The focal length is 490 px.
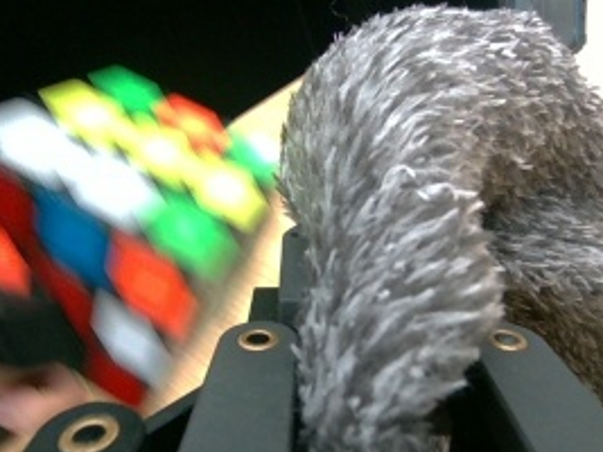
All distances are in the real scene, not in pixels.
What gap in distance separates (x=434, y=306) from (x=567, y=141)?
55mm

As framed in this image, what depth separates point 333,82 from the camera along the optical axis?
0.08 m

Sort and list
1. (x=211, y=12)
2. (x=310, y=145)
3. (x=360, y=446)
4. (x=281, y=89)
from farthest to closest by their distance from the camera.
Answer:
(x=281, y=89) > (x=211, y=12) > (x=310, y=145) > (x=360, y=446)

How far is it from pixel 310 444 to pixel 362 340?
0.01 m

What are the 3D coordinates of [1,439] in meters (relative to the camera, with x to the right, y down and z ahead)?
(-0.123, 0.087, 0.201)

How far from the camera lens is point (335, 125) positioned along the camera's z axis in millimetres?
79

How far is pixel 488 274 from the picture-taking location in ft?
0.21

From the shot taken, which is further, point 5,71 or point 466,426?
point 5,71

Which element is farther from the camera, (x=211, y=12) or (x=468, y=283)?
(x=211, y=12)

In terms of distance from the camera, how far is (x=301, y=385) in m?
0.07

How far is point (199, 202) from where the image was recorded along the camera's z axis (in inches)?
4.15

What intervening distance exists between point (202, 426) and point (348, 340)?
0.02m

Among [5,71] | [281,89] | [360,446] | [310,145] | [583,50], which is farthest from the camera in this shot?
[583,50]

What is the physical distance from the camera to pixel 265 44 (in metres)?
1.29

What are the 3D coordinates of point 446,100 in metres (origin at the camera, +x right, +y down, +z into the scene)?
(0.022, -0.019, 0.075)

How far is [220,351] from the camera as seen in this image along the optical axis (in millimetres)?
72

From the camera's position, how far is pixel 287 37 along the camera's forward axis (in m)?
1.34

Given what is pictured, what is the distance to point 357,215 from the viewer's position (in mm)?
70

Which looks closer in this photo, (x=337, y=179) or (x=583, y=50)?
(x=337, y=179)

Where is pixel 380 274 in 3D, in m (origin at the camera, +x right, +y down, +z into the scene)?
(0.010, 0.006, 0.065)

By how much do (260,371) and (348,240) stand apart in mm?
22

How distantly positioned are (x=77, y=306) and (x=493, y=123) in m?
0.09
